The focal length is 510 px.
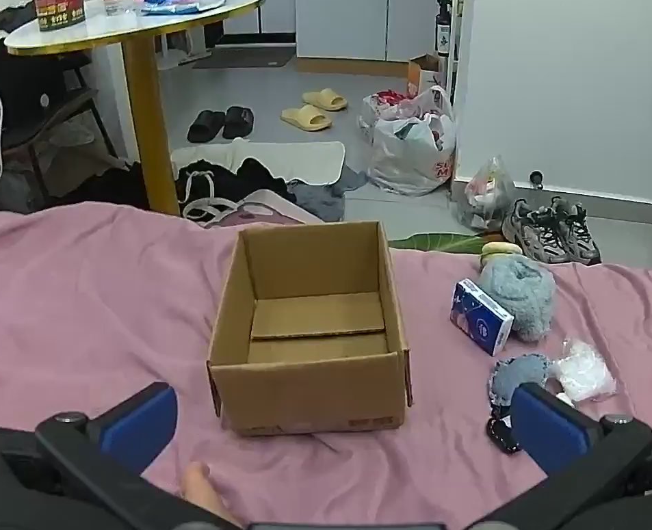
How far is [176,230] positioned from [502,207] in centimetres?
100.2

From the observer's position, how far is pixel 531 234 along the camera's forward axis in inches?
49.91

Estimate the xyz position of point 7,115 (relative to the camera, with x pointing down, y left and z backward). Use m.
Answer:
(-0.386, 0.833, -1.093)

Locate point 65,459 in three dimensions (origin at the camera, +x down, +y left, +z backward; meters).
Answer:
(0.033, 0.045, -0.074)

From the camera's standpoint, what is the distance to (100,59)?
4.620 feet

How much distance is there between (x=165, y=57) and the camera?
110.20 inches

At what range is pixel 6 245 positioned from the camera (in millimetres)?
635

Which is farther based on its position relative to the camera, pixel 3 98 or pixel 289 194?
pixel 289 194

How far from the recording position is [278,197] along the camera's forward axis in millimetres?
1392

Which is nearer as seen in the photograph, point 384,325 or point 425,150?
point 384,325

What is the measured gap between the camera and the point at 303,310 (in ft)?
1.781

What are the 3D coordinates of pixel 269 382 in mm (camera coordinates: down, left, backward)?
(87, 42, -368)

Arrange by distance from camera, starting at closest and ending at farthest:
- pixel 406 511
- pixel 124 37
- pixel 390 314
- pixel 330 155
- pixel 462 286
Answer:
1. pixel 406 511
2. pixel 390 314
3. pixel 462 286
4. pixel 124 37
5. pixel 330 155

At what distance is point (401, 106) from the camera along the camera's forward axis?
5.112 ft

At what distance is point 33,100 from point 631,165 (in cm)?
175.9

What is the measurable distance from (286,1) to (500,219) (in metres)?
2.154

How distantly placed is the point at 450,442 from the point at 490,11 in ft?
3.887

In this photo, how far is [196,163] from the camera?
55.98 inches

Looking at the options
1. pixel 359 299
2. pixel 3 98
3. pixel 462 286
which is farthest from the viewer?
pixel 3 98

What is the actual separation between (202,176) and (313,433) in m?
1.073

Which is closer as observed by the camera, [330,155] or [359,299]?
[359,299]

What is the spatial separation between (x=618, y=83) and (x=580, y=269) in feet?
3.205

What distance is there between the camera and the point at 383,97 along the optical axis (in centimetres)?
179.8
